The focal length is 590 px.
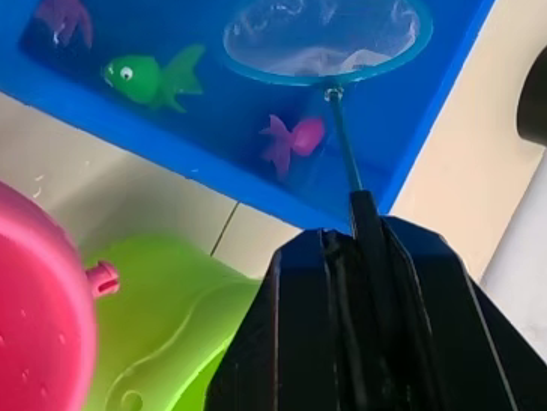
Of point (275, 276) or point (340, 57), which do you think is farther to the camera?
point (340, 57)

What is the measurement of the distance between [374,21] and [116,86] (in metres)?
0.09

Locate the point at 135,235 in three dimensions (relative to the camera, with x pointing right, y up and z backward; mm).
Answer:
(-58, -13, -258)

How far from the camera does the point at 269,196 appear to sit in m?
0.20

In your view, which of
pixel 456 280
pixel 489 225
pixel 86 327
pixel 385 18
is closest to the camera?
pixel 456 280

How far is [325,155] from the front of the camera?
0.26m

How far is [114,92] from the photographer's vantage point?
0.21m

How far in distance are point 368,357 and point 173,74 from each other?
0.17 meters

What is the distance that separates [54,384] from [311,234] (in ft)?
0.34

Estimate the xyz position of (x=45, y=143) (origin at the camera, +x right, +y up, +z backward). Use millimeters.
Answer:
(-79, 22, -213)

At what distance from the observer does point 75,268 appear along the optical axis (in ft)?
0.46

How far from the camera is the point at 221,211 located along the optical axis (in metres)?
0.29

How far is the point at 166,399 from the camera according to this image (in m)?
0.19

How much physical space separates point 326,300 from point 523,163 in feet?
1.72

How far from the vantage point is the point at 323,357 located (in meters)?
0.06

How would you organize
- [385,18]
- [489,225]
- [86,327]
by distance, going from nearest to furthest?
[86,327] → [385,18] → [489,225]

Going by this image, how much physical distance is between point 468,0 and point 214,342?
185 millimetres

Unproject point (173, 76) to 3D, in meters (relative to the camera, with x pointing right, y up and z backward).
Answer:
(-0.037, 0.048, -0.222)

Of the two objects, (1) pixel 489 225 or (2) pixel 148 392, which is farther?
(1) pixel 489 225

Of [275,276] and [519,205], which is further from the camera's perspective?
[519,205]

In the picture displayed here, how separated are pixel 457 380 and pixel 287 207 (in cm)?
14.7

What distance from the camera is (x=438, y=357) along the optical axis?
61mm

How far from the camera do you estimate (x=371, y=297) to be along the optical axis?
0.246 feet
